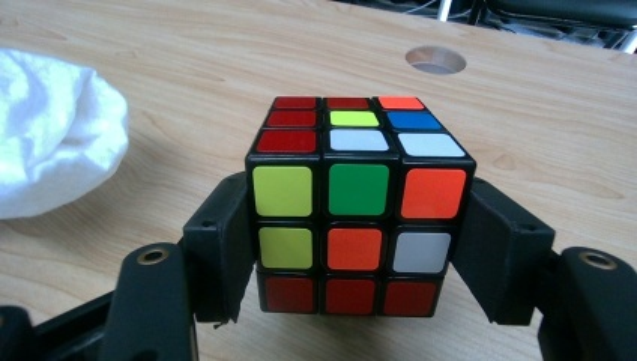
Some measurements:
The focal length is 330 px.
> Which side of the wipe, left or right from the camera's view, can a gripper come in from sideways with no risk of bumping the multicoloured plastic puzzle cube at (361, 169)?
Left.
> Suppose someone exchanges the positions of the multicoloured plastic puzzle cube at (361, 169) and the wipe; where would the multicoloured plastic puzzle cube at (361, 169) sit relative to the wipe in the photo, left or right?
Left.
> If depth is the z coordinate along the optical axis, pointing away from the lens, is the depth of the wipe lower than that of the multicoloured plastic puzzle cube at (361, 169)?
No.
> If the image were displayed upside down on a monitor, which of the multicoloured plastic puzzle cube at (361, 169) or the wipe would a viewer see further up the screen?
The multicoloured plastic puzzle cube.
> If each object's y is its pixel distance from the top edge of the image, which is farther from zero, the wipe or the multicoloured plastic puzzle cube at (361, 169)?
The multicoloured plastic puzzle cube.
